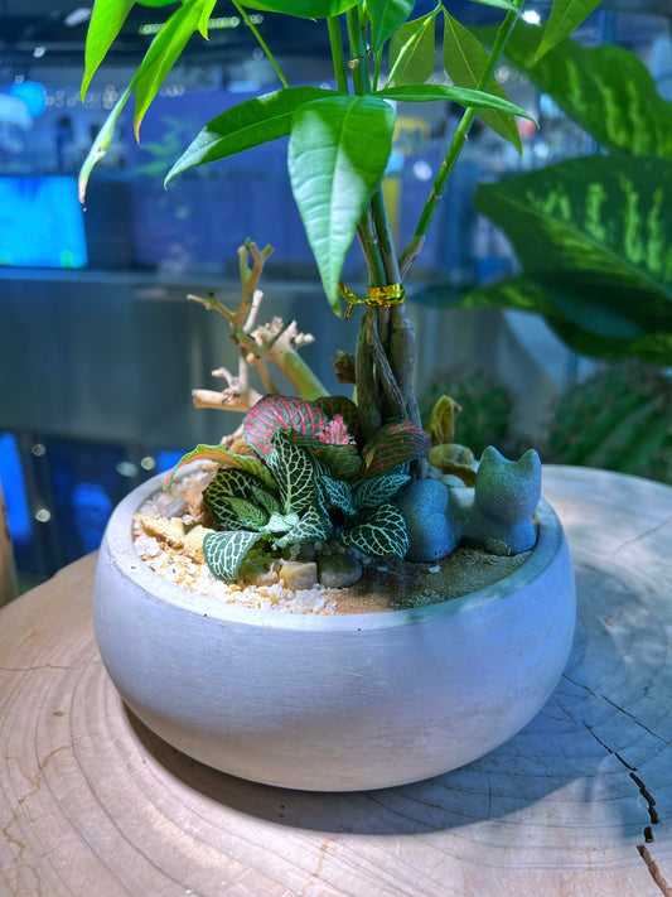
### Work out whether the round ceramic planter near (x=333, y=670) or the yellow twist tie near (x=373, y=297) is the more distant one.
The yellow twist tie.

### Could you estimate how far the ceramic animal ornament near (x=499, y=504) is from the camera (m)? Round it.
0.46 metres.

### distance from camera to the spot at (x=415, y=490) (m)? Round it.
0.48 metres.

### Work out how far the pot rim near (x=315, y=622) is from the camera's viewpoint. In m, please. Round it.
0.40 metres.

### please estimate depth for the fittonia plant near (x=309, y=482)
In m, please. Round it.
0.46 metres.

